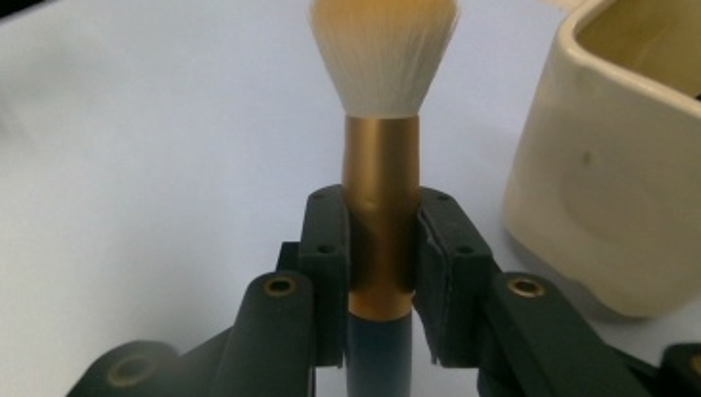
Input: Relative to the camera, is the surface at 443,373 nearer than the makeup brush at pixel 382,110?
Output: nope
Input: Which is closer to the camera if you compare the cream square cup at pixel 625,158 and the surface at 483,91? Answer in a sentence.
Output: Checking the cream square cup at pixel 625,158 against the surface at 483,91, the one with less depth is the cream square cup at pixel 625,158.
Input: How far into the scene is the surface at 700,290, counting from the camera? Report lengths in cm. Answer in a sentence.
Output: The surface at 700,290 appears at a camera distance of 14.7 cm.
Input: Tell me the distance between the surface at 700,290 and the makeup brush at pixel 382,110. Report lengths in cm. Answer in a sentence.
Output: The direct distance between the surface at 700,290 and the makeup brush at pixel 382,110 works out to 14.6 cm.
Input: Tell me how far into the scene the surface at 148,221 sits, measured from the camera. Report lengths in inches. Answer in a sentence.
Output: The surface at 148,221 appears at a camera distance of 9.3 in.
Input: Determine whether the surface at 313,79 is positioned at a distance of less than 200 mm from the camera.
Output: nope
